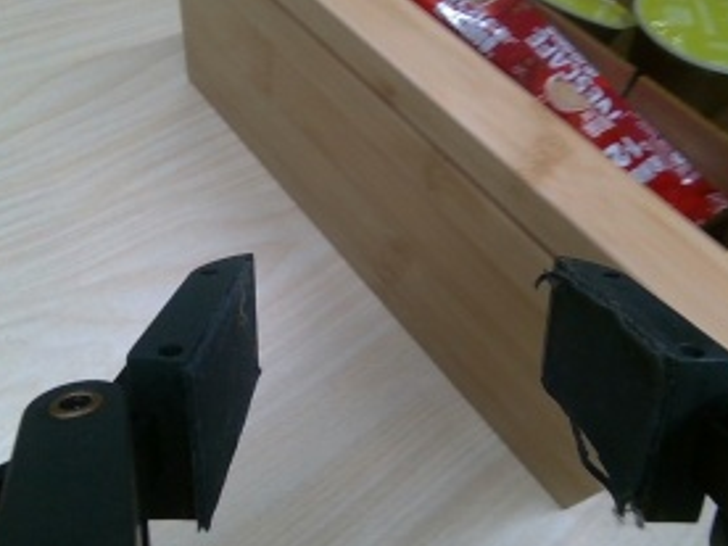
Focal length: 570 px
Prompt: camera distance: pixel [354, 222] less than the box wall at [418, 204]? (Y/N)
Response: N

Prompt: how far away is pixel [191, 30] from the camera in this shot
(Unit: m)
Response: 0.231 m

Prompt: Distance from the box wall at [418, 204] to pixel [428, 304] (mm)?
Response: 36 mm

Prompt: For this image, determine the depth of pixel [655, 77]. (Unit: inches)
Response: 8.0 in

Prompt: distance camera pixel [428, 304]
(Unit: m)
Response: 0.182 m

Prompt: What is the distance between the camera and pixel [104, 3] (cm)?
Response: 28.2 cm

